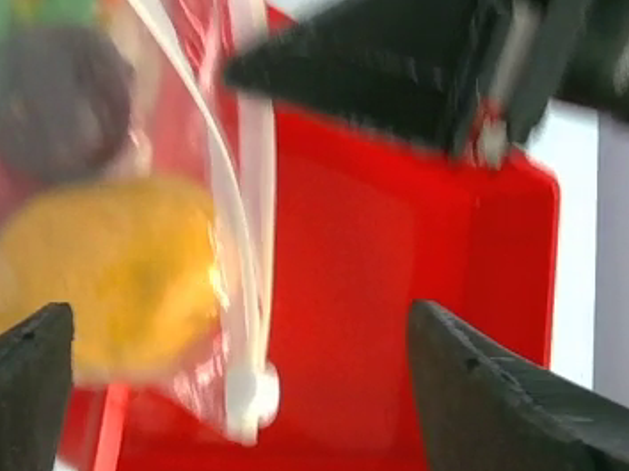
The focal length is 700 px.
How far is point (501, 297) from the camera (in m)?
0.648
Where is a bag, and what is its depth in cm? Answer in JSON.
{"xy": [41, 143], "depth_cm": 22.9}
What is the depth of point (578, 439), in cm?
7.8
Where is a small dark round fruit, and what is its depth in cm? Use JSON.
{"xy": [57, 84], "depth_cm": 22.6}
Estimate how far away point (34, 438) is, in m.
0.120
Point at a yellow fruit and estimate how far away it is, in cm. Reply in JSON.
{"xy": [121, 249], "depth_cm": 21.5}
